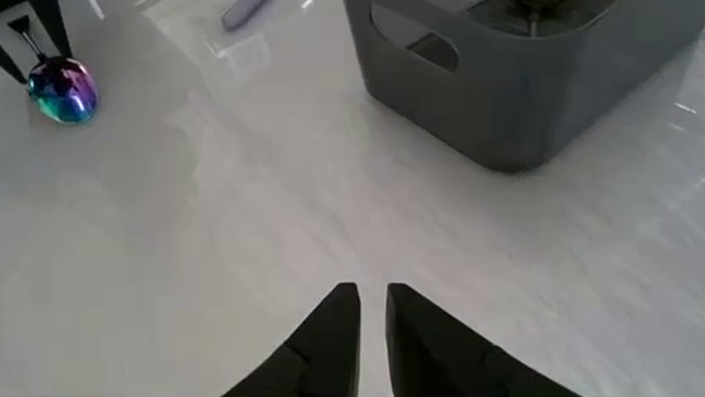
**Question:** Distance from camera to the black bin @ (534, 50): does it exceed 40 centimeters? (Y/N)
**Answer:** N.

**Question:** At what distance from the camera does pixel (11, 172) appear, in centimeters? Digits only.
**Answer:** 30.4

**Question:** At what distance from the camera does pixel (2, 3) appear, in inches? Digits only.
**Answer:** 18.0

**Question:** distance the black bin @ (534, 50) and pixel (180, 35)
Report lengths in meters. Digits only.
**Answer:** 0.293

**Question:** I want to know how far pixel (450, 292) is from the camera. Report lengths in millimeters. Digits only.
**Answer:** 213

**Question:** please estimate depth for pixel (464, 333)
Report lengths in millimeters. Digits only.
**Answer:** 79

